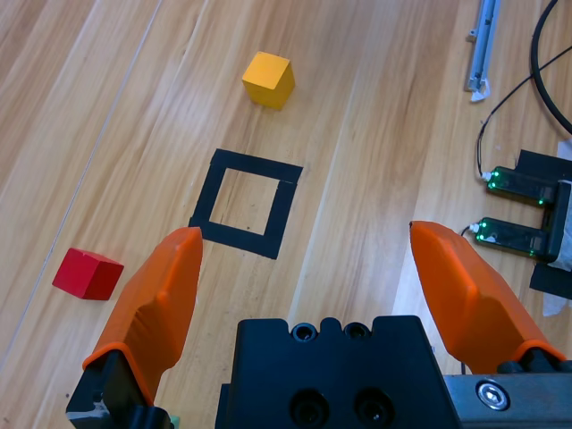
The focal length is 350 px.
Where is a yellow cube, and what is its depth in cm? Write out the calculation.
Position in the image: (269, 82)
Edges: (261, 104), (276, 56)
Apparent size = √((276 - 261)² + (104 - 56)²) = 50 px
Actual size ≈ 5.3 cm
Depth = focal length × actual size / apparent size = 350 × 5.3 / 50 = 37.1 cm
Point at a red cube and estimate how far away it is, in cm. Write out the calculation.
Position in the image: (88, 276)
Edges: (78, 297), (97, 254)
Apparent size = √((97 - 78)² + (297 - 254)²) = 47 px
Actual size ≈ 4.3 cm
Depth = focal length × actual size / apparent size = 350 × 4.3 / 47 = 32.0 cm
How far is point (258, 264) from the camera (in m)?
0.354
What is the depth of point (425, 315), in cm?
31.5
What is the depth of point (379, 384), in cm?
6.6
